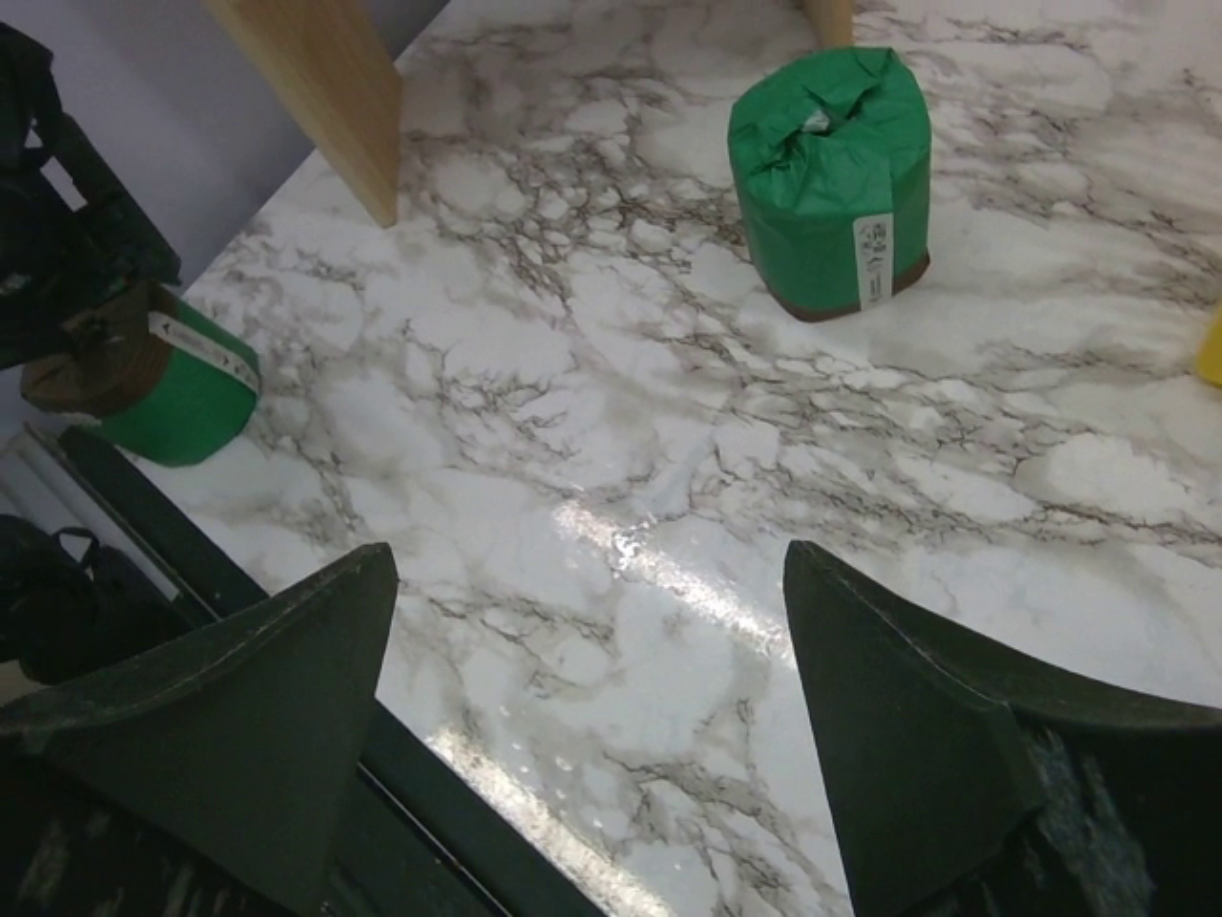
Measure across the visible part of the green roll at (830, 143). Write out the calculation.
Actual span ≈ 14.5 cm
Opposite edges: (811, 55), (865, 304)
Span in pixels = sqrt((865 - 811)^2 + (304 - 55)^2) = 255 px
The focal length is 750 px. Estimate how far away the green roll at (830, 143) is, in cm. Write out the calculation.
Distance from the camera = focal length * actual span / span in pixels = 750 * 14.5 / 255 = 42.6 cm
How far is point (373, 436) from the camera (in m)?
0.549
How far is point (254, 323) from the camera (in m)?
0.640
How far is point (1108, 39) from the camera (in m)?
0.512
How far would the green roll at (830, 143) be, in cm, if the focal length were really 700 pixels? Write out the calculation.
Distance from the camera = focal length * actual span / span in pixels = 700 * 14.5 / 255 = 39.8 cm
